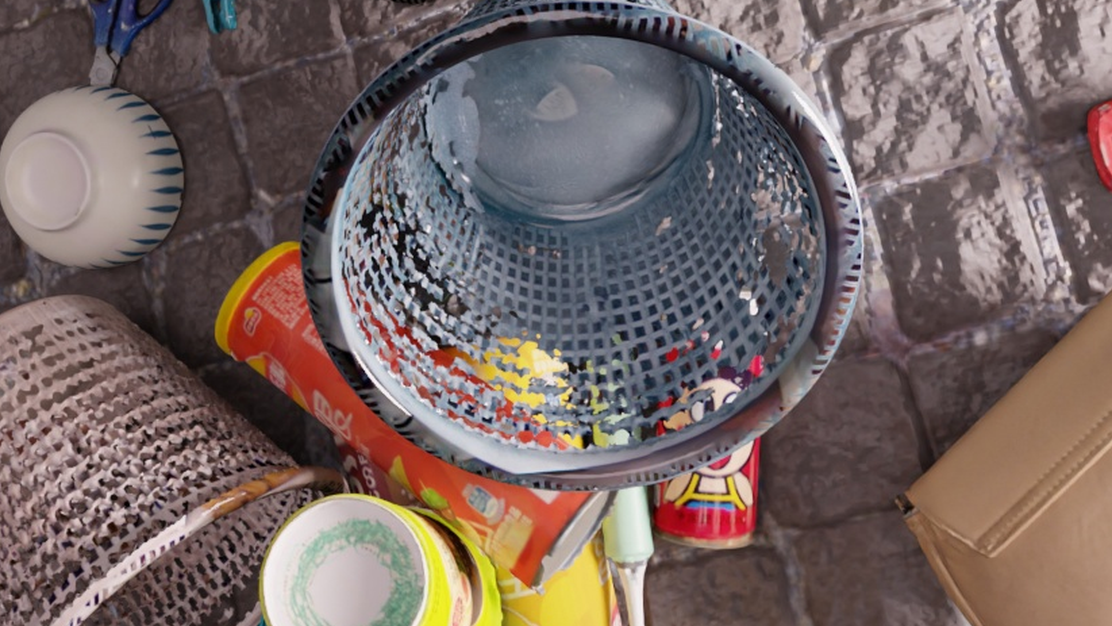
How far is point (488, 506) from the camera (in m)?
0.594
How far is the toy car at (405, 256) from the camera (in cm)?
71.8
